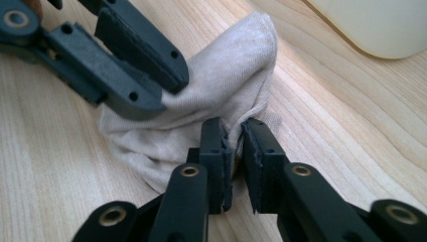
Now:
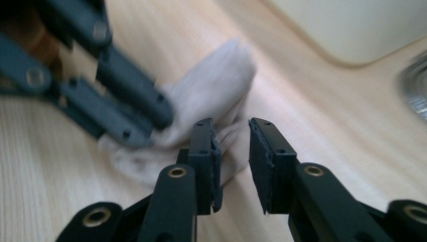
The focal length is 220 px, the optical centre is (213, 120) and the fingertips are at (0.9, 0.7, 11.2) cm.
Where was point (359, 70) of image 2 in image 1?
[391, 64]
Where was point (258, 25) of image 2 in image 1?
[280, 9]
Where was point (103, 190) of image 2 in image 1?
[99, 181]
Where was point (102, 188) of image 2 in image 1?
[98, 178]
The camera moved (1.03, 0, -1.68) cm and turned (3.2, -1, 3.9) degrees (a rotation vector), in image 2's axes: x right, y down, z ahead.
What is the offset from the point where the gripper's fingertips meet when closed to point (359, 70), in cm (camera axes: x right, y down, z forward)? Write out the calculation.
In image 1: (391, 64)
Lens distortion: small
Without the rotation = (391, 64) rotated by (-3.2, 1, -3.9) degrees = (391, 64)
Parallax in x = 391 - 359 = 32 px
Pixels from centre = 391 - 213 = 178 px
Depth = (focal length · move right - pixels from centre · move ahead) / parallax = (220 · 1.03 - 178 · (-1.68)) / 32 = (226.6 - (-299.04)) / 32 = 525.64 / 32 = 16.4 cm
Right of the camera = (x - centre x) · depth / focal length = (359 - 213) · 16.4 / 220 = 10.9 cm
Down from the camera = (y - centre y) · depth / focal length = (70 - 120) · 16.4 / 220 = -3.7 cm
Offset = (right, down, depth) - fingertips = (10.9, -3.7, 16.4) - (0.9, 0.7, 11.2) = (10.0, -4.4, 5.2) cm
Between the fingers? no
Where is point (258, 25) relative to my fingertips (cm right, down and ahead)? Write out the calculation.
In image 1: (280, 9)
Lens distortion: small
Without the rotation = (280, 9) rotated by (-3.2, 1, -3.9) degrees = (275, 19)
Parallax in x = 275 - 258 = 17 px
Pixels from centre = 275 - 213 = 62 px
Depth = (focal length · move right - pixels from centre · move ahead) / parallax = (220 · 1.03 - 62 · (-1.68)) / 17 = (226.6 - (-104.16)) / 17 = 330.76 / 17 = 19.5 cm
Right of the camera = (x - centre x) · depth / focal length = (258 - 213) · 19.5 / 220 = 4.0 cm
Down from the camera = (y - centre y) · depth / focal length = (25 - 120) · 19.5 / 220 = -8.4 cm
Offset = (right, down, depth) - fingertips = (4.0, -8.4, 19.5) - (0.9, 0.7, 11.2) = (3.1, -9.1, 8.3) cm
Between the fingers? no
